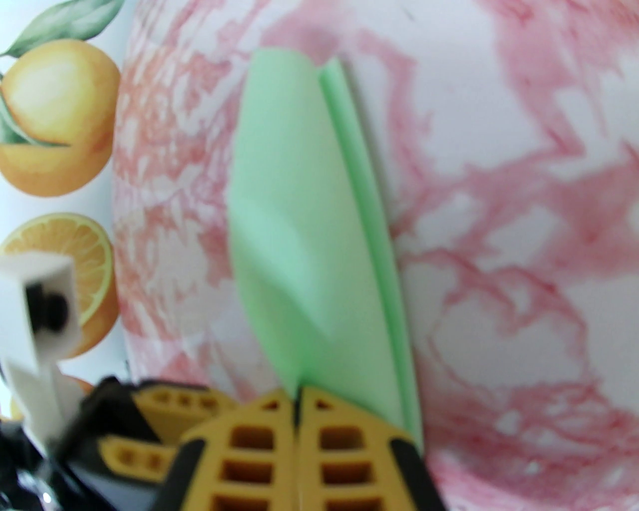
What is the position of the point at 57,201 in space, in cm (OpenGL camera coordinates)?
(-41.3, 6.9, -44.0)

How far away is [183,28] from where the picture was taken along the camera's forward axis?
7.93 inches

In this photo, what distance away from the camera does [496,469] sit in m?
0.07

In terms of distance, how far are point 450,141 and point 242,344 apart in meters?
0.14

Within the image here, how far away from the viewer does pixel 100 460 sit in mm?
87

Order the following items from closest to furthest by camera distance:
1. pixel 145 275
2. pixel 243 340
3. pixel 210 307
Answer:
pixel 243 340
pixel 210 307
pixel 145 275

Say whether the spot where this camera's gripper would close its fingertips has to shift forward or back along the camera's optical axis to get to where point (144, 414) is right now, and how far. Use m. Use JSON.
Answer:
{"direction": "forward", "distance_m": 0.037}

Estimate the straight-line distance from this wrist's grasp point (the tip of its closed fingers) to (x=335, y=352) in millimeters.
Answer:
20

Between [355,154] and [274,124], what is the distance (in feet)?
0.09

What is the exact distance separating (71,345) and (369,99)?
0.15m

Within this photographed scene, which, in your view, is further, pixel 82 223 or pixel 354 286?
pixel 82 223

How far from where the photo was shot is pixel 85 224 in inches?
19.00

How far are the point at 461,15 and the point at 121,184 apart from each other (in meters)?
0.42

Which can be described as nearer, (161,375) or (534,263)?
(534,263)

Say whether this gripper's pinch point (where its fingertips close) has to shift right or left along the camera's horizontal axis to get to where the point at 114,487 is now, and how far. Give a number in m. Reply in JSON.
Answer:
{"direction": "left", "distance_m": 0.068}

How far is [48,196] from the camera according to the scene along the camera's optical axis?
42.8cm

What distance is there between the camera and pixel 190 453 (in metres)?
0.06

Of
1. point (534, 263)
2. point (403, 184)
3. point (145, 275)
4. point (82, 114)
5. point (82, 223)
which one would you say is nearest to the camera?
point (534, 263)

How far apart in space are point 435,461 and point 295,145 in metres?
0.11

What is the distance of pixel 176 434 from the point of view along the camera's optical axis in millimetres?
129

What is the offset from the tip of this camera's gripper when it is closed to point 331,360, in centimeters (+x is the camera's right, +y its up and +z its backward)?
(0.6, 1.5, -0.1)

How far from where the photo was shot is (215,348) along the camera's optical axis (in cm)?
19.1

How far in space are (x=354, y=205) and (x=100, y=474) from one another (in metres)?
0.13

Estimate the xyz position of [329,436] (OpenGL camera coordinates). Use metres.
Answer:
(0.006, -0.046, -0.069)

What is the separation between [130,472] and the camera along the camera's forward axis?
0.276ft

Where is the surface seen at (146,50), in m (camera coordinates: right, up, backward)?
(-0.173, 0.214, -0.290)

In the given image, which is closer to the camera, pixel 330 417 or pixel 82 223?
pixel 330 417
